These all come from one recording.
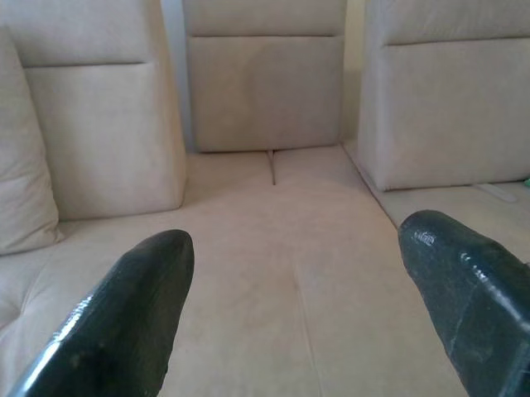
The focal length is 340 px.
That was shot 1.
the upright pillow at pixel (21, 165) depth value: 79.6 centimeters.
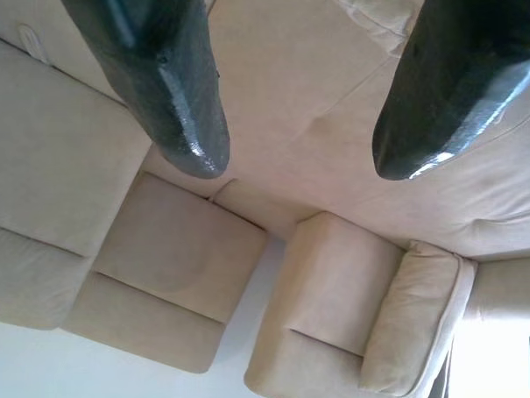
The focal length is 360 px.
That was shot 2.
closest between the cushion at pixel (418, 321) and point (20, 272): Point (20, 272).
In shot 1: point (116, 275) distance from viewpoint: 7.0 centimeters.
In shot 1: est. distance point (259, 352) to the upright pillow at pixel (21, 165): 69.9 centimeters.
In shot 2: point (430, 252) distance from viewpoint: 105.1 centimeters.
